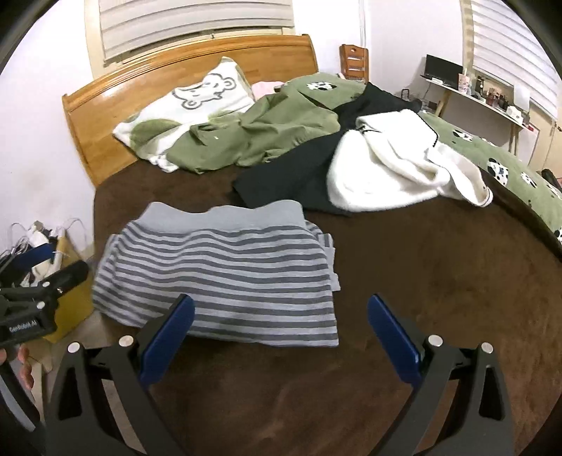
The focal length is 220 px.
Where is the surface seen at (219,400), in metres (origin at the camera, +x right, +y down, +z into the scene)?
(-0.080, 0.221, 0.214)

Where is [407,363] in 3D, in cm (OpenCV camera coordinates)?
(5.0, 5.1, 6.2)

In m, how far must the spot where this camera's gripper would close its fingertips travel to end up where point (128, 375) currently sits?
0.098

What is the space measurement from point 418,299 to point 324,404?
0.738 feet

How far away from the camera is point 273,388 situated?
0.750ft

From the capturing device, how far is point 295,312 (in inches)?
10.92

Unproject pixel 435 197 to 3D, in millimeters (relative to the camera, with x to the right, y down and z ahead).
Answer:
(423, -98, 472)

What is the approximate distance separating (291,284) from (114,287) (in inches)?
12.22

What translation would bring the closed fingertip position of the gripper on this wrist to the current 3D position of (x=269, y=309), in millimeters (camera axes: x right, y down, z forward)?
(-15, 67, 148)

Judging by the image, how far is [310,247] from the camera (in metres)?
0.329

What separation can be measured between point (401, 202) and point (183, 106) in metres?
0.888

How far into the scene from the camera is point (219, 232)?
353mm

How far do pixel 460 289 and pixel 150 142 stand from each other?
108.9cm

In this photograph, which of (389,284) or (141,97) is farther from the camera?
(141,97)

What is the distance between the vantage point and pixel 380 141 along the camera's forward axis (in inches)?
18.72

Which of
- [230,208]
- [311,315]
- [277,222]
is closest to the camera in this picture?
[311,315]

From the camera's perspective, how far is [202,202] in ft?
1.706

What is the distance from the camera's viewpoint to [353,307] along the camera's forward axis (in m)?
0.307

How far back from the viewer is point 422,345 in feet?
0.206

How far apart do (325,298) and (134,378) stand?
0.268m

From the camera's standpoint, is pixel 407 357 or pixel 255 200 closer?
pixel 407 357

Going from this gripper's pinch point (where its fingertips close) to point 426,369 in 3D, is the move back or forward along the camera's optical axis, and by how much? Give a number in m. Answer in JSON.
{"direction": "back", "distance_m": 0.079}

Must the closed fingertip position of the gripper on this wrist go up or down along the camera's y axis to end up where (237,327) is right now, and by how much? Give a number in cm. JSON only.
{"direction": "down", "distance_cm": 8.8}

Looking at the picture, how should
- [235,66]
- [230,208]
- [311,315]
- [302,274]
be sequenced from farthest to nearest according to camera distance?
[235,66]
[230,208]
[302,274]
[311,315]

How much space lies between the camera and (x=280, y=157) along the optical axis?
0.503 metres

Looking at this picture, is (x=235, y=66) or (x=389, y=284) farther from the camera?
(x=235, y=66)

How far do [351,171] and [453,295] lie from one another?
0.334 m
